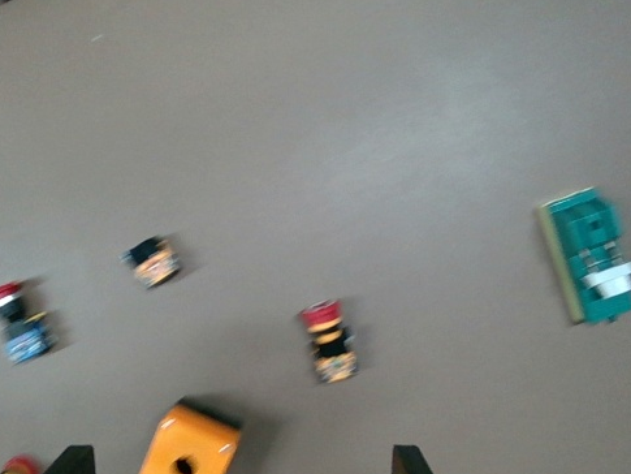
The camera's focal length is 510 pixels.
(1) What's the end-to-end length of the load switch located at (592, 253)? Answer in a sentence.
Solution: At its longest, the load switch located at (592, 253) measures roughly 12.3 centimeters.
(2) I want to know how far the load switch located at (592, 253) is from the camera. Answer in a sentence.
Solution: From where the picture was taken, the load switch located at (592, 253) is about 45.5 centimeters away.
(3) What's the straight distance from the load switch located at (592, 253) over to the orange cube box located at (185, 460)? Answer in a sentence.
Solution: The distance of the load switch located at (592, 253) from the orange cube box located at (185, 460) is about 42.3 centimeters.
